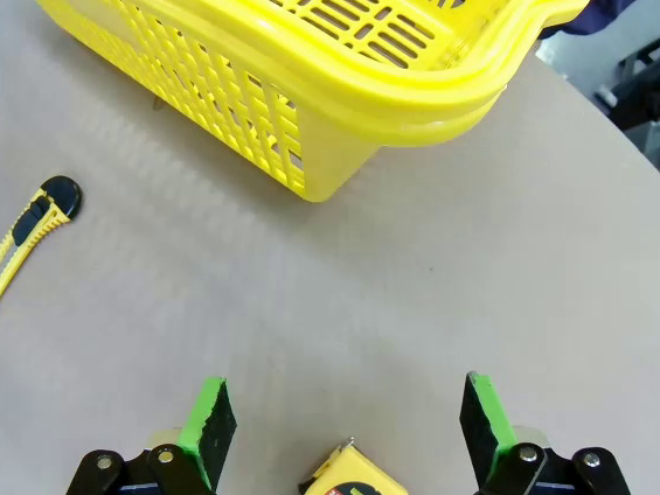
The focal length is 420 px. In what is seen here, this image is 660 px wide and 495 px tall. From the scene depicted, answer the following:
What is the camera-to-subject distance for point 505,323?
263 millimetres

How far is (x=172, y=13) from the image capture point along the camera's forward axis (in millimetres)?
80

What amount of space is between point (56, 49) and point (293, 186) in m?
0.24

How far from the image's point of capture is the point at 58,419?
21.8 cm

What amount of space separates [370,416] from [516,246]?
0.494ft

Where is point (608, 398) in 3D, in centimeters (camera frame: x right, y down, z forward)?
(21.2, 11.5, 26.0)

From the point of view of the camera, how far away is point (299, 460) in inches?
9.12

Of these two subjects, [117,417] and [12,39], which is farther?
[12,39]

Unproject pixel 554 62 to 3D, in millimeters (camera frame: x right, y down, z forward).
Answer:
(924, -775, 1469)

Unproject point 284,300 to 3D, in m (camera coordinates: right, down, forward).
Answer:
(-0.027, 0.032, 0.251)

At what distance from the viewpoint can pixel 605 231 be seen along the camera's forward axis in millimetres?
287

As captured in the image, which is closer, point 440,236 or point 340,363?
point 340,363

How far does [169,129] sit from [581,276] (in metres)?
0.31

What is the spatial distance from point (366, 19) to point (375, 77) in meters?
0.27

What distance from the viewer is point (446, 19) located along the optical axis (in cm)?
29.1

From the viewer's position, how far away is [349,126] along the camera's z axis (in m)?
0.08

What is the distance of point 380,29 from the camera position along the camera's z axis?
0.29 m

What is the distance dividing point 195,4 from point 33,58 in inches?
12.34

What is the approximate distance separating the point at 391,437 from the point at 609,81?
1.97m

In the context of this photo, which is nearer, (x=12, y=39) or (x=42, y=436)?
(x=42, y=436)

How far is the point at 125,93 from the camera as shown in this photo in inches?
10.52
